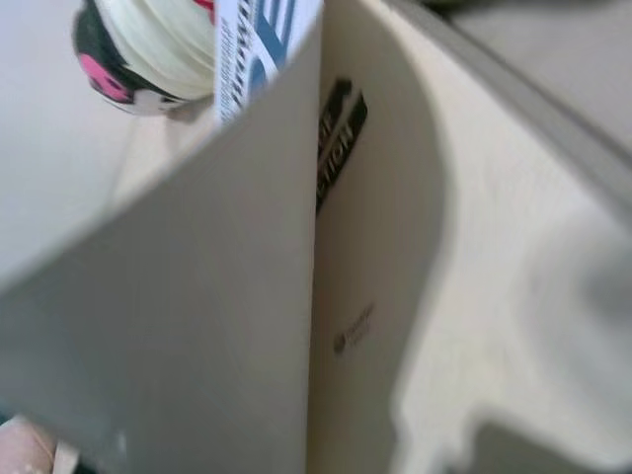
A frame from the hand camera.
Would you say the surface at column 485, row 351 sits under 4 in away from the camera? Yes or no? yes
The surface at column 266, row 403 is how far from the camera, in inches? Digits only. 2.7
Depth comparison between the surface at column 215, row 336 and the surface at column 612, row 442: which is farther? surface at column 612, row 442
